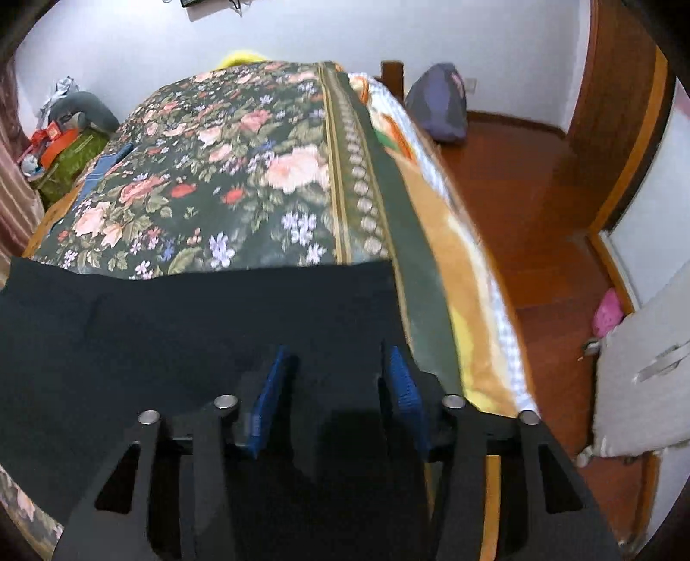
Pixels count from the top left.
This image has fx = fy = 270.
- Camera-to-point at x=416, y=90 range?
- 103.5cm
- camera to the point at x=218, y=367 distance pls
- 12.7cm
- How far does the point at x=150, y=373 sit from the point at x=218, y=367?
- 4.7cm
